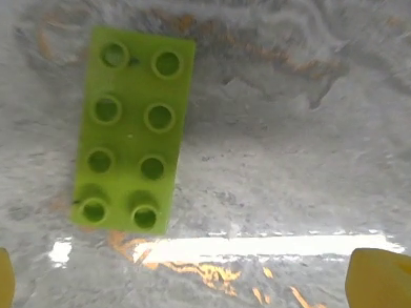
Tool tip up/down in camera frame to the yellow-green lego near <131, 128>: Up.
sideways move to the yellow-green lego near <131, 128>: Left by 14 millimeters.
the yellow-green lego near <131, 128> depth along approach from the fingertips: 42 millimeters.
